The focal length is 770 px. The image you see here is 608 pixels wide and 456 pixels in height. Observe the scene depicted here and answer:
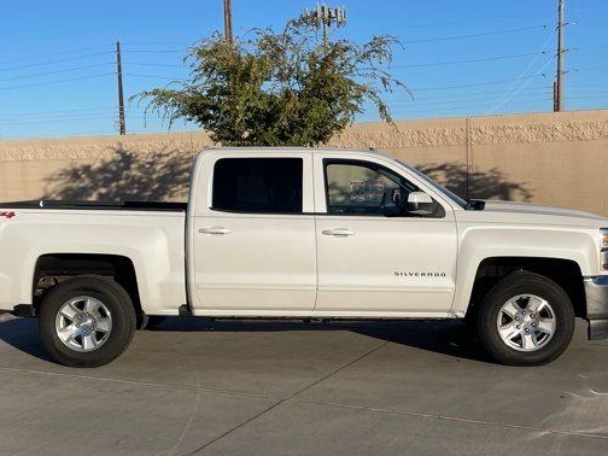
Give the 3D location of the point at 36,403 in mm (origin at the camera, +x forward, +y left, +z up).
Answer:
(6306, 2213, -1454)

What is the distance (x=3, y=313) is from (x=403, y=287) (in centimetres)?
413

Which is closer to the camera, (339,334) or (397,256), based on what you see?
(397,256)

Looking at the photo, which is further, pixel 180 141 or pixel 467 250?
pixel 180 141

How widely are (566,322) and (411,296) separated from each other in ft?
4.69

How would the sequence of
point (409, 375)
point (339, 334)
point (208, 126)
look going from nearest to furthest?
point (409, 375) < point (339, 334) < point (208, 126)

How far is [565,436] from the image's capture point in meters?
5.37

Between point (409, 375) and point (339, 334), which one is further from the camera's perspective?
point (339, 334)

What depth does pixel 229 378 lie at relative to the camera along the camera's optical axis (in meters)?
7.03

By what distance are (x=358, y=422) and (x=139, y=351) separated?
10.8 feet

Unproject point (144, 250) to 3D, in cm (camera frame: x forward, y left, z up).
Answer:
(719, 150, -21)

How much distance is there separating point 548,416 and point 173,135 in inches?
682

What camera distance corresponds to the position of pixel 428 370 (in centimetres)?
722

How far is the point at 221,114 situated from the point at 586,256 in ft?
28.1

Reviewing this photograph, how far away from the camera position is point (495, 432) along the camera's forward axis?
17.9 feet

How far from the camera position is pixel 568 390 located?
6.51 m

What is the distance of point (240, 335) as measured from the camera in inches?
351

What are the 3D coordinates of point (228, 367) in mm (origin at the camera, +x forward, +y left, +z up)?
(7444, 734, -1356)

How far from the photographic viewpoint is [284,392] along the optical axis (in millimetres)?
6526

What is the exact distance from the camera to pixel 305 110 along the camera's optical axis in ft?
45.0

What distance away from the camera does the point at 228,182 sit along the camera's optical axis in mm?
7409

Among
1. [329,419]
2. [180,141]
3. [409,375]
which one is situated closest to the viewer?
[329,419]

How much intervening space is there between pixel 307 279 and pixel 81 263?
2270 mm
